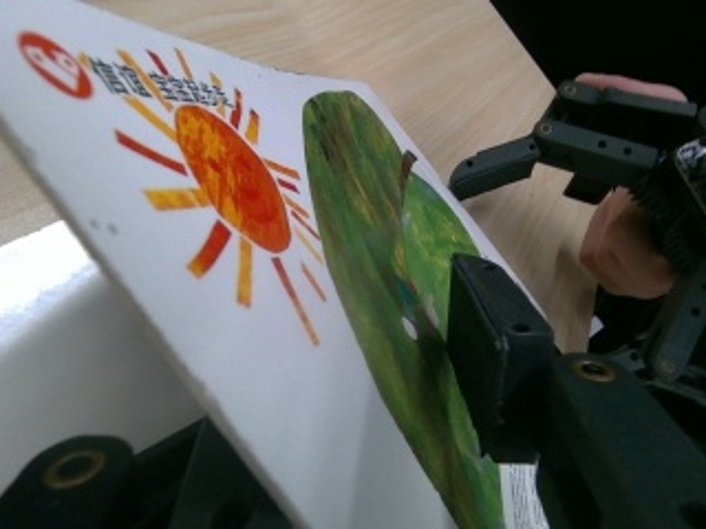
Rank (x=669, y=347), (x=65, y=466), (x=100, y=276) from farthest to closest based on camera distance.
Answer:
(x=669, y=347), (x=100, y=276), (x=65, y=466)

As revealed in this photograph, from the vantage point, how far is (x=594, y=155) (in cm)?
19.5

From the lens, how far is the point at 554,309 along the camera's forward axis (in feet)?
0.85

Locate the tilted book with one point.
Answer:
(250, 254)

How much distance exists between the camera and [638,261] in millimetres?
206

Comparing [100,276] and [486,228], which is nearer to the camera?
[100,276]

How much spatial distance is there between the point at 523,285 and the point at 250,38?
6.85 inches

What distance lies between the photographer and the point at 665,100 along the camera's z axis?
19.8cm

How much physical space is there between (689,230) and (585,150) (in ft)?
0.16

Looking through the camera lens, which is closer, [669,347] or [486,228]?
[669,347]

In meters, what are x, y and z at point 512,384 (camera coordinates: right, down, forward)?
(0.024, 0.018, 0.071)

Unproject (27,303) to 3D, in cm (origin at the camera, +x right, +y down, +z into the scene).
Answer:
(-6.9, 0.8, 10.1)

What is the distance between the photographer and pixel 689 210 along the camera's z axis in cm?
18.4

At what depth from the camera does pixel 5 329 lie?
9.7 centimetres

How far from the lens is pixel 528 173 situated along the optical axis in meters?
0.22

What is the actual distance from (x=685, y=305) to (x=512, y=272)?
0.08 m

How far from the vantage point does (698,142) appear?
0.621ft
